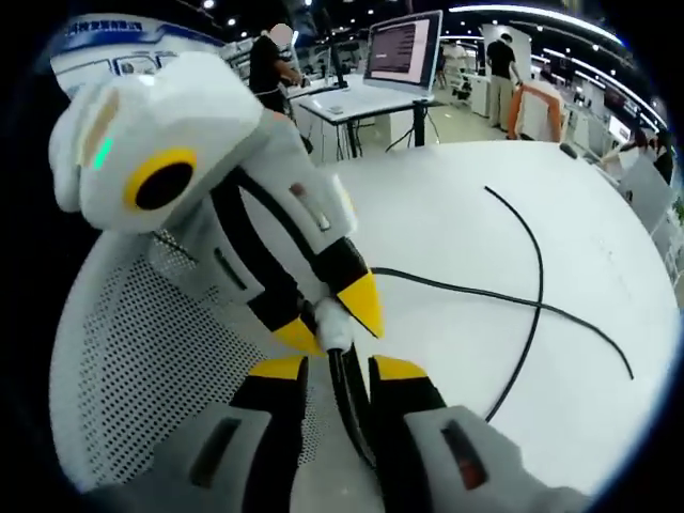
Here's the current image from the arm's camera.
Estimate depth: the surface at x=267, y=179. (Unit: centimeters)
9.5 cm.
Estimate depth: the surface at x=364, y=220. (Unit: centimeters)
36.9 cm.
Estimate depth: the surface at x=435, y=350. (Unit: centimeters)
22.2 cm.
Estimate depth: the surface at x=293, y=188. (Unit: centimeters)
10.0 cm.
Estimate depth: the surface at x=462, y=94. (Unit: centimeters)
320.3 cm.
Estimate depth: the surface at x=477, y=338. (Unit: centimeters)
22.0 cm.
